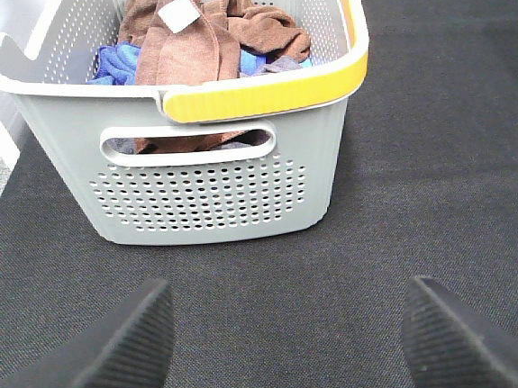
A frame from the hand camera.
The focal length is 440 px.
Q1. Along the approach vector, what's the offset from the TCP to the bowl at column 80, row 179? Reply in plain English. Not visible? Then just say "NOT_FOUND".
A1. NOT_FOUND

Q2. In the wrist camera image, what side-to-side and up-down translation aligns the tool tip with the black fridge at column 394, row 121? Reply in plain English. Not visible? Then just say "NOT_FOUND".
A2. NOT_FOUND

